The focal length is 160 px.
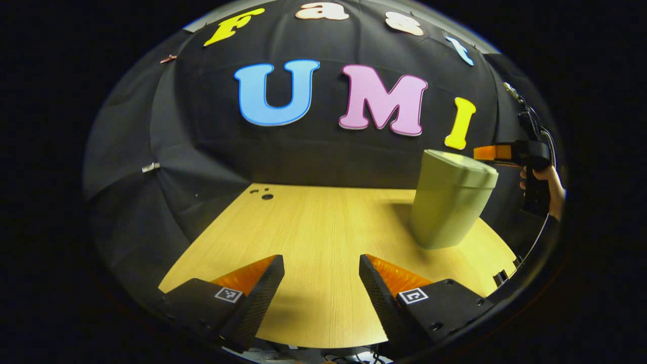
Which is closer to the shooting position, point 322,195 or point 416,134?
point 416,134

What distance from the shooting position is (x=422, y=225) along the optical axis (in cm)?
42.1

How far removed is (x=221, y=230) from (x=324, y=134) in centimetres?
56.1

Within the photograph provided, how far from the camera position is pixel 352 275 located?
1.101ft

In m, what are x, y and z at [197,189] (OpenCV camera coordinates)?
(-0.667, 0.022, 0.652)

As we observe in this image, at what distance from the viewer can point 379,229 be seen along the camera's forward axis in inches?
20.18

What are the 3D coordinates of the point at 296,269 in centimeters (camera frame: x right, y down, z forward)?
(-7.4, 23.2, 35.1)

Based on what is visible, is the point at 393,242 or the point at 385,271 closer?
the point at 385,271

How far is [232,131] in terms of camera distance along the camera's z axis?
607mm

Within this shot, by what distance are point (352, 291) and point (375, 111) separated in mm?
660

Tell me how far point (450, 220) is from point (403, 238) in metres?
0.179

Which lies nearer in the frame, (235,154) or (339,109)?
(339,109)

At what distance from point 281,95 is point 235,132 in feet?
0.917

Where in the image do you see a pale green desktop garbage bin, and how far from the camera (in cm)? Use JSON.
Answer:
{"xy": [450, 205], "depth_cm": 30.8}

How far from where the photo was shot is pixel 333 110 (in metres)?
0.567

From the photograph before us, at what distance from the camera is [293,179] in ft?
2.588

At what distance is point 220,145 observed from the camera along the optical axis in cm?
64.8

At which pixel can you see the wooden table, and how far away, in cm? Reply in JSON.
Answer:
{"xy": [313, 227], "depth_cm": 52.1}

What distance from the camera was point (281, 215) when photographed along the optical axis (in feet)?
1.903
